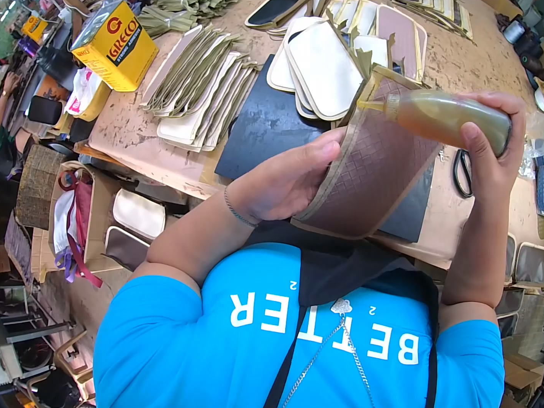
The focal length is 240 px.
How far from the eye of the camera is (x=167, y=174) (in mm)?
481

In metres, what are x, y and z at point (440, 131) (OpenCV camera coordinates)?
(0.152, -0.064, 0.166)

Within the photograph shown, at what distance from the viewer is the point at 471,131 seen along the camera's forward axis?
13.5cm

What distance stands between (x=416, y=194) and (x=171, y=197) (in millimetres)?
1177

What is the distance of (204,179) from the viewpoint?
455 mm

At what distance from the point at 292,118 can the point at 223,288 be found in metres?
0.327

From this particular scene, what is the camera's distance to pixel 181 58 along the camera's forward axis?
41.3 cm

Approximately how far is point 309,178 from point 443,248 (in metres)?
0.361

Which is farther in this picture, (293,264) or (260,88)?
(260,88)

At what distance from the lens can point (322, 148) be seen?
18.7cm

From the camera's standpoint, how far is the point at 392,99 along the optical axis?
179 mm

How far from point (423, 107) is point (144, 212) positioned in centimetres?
73.0

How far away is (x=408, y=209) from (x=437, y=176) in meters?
0.119

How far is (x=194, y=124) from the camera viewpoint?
42.7cm

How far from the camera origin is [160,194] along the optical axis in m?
1.232

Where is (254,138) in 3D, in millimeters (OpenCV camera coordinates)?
(-34, -122, 432)

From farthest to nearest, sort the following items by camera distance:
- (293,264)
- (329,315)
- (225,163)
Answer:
(225,163) > (293,264) > (329,315)

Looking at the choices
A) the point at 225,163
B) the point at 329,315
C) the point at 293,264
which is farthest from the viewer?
the point at 225,163

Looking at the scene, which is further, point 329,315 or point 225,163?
point 225,163

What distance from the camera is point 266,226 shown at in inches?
17.42

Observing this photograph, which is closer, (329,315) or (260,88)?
(329,315)

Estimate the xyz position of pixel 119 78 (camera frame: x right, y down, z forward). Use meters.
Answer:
(-0.405, -0.313, 0.450)

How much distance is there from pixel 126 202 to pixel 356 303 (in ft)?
2.400
